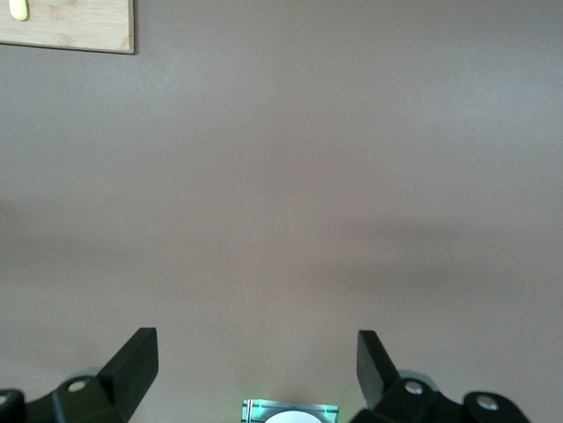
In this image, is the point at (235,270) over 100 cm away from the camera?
No.
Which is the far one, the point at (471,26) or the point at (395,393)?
The point at (471,26).
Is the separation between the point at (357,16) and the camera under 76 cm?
Yes.
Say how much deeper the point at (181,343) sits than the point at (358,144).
9.1 cm.
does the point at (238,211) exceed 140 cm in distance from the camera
No.
